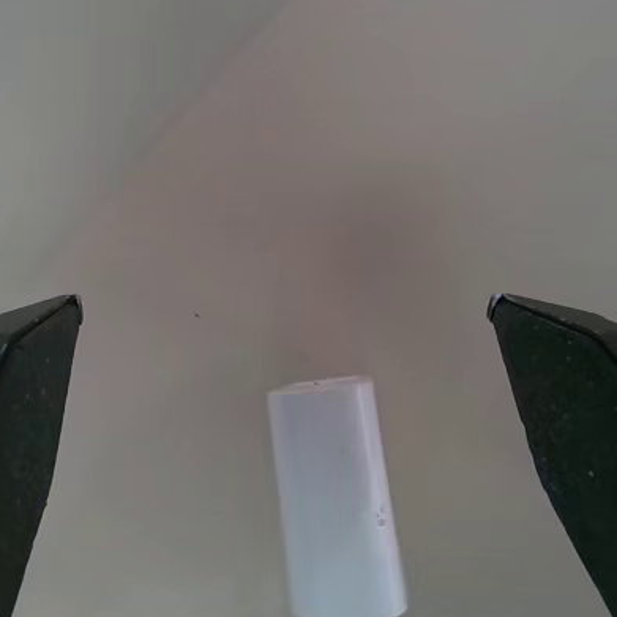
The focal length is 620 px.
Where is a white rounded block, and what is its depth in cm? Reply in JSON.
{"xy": [336, 499], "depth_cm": 12.4}
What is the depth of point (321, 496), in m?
0.12
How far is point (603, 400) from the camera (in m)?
0.07
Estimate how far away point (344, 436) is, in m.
0.12
